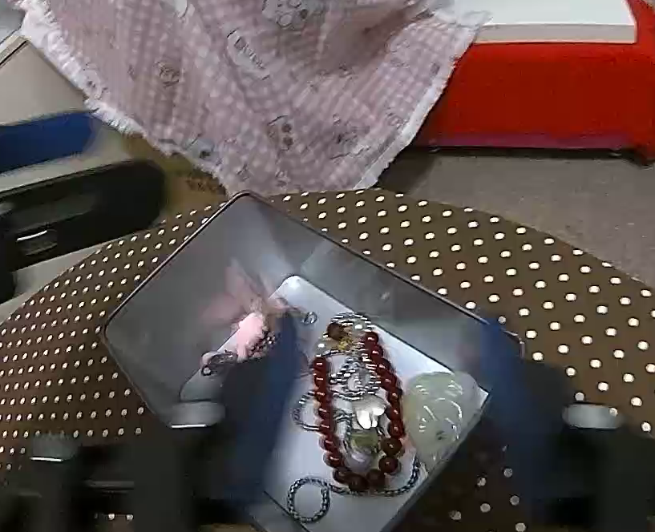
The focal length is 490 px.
The estimated depth of the surface at (x=620, y=452) from the camera is 7cm.
The direct distance between the surface at (x=444, y=325) and the surface at (x=259, y=335) works out to 11cm.
The distance between the camera and the surface at (x=156, y=401) comes out to 18cm.
